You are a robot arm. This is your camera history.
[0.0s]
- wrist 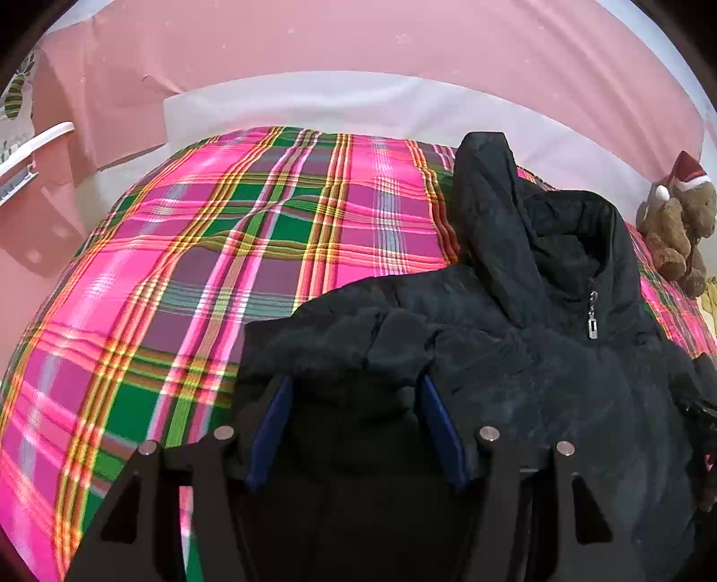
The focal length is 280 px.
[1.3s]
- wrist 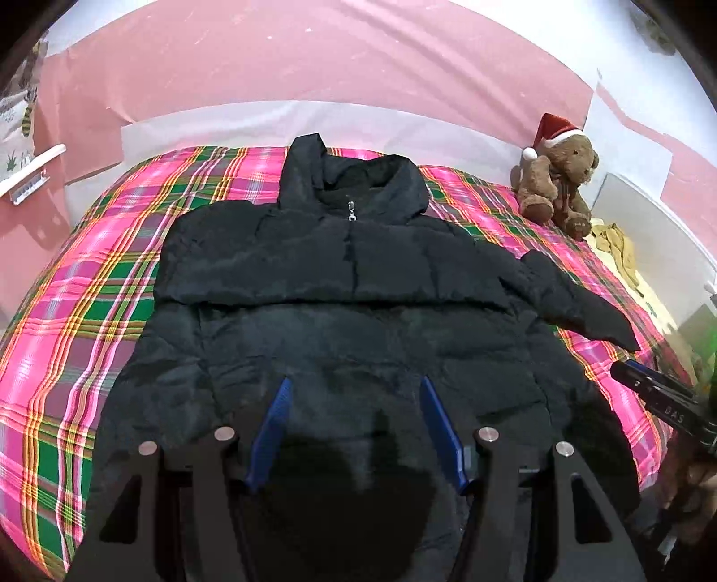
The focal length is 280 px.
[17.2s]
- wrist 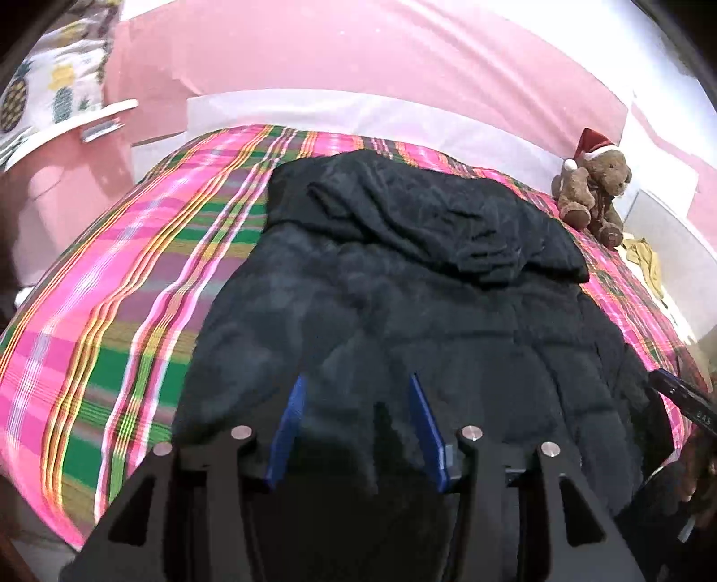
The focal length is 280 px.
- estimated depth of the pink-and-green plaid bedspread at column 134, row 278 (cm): 21.1
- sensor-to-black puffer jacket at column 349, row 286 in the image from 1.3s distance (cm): 26.2
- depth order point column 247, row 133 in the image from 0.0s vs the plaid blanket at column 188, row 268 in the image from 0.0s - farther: point column 247, row 133 in the image from 0.0s
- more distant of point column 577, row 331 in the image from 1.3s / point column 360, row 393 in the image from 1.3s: point column 577, row 331 in the image from 1.3s
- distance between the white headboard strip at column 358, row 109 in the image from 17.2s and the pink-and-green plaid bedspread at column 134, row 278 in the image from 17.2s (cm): 80.1
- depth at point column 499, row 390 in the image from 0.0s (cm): 11.9
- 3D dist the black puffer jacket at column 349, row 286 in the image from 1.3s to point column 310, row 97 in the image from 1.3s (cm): 68.9
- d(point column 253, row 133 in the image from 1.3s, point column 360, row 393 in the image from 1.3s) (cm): 80.1
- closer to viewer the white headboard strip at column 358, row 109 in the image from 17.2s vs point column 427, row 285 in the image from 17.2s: point column 427, row 285 in the image from 17.2s
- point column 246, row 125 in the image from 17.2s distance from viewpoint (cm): 69.5
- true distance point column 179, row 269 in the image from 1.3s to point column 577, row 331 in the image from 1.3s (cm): 57.1
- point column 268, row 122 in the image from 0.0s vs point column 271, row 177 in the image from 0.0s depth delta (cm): 16.5
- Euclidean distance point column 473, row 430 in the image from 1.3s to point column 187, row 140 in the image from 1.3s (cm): 94.4
